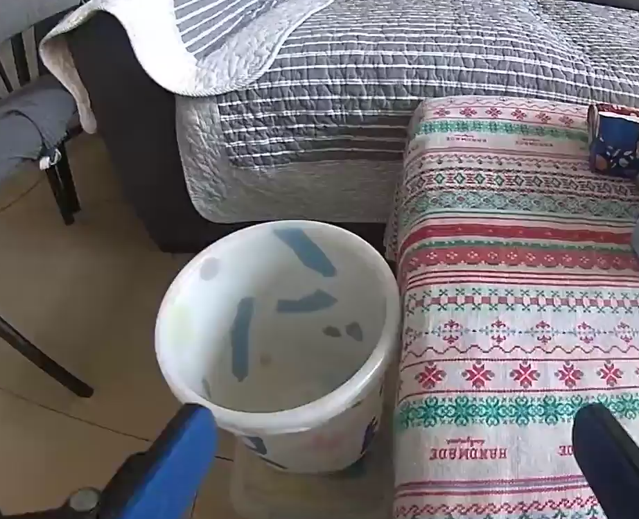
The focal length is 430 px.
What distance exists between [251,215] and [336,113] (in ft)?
0.75

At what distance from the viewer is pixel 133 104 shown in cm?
59.9

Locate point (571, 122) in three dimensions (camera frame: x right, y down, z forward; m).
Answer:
(0.270, -0.157, 0.393)

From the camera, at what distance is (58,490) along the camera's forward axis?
529 mm

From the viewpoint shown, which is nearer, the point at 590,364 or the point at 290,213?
the point at 590,364

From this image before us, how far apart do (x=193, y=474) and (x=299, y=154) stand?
0.53 metres

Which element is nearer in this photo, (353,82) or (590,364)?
(590,364)

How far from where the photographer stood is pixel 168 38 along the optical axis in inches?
20.72

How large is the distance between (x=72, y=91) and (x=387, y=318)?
2.019 feet

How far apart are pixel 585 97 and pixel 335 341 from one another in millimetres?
422

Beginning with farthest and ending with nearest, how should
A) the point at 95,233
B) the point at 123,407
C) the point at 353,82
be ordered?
1. the point at 95,233
2. the point at 123,407
3. the point at 353,82

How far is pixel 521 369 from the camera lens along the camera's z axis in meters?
0.22

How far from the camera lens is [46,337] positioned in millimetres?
770

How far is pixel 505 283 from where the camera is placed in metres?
0.27

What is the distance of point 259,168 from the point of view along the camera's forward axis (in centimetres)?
60.3

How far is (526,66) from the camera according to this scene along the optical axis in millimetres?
440

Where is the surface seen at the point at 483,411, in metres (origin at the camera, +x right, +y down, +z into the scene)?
(0.088, 0.083, 0.210)

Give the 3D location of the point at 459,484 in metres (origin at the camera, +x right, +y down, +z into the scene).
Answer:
(0.067, 0.113, 0.184)

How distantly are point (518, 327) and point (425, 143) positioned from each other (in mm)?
228

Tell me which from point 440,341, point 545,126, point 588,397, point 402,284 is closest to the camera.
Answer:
point 588,397

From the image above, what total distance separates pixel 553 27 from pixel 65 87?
31.99 inches

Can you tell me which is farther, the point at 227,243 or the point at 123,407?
the point at 123,407

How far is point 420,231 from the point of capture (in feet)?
1.07
